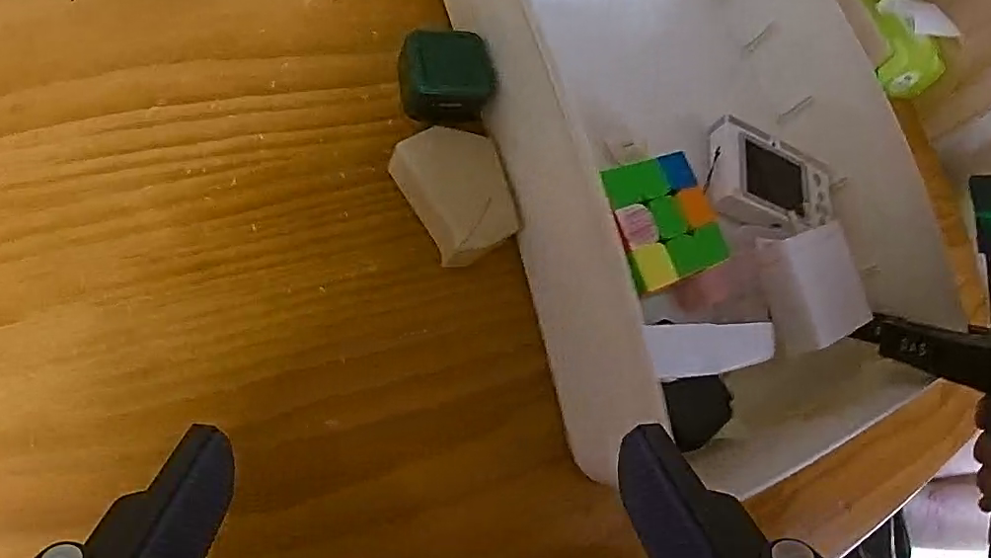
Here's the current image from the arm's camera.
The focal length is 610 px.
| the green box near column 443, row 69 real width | 43mm |
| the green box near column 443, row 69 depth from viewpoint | 254mm |
